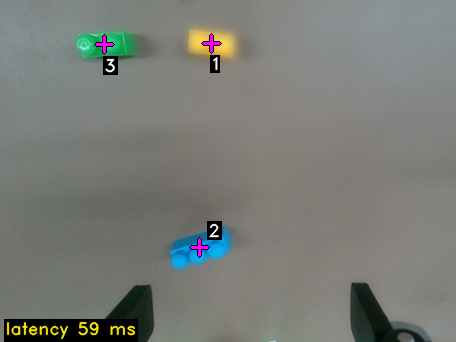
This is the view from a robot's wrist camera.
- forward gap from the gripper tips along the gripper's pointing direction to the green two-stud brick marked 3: 30.6 cm
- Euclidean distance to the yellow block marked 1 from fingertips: 38.5 cm
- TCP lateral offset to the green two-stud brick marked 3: 22.2 cm left
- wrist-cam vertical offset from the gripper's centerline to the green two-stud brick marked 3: 19.7 cm up
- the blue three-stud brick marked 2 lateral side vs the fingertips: Left
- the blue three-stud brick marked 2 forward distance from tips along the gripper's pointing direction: 38.2 cm
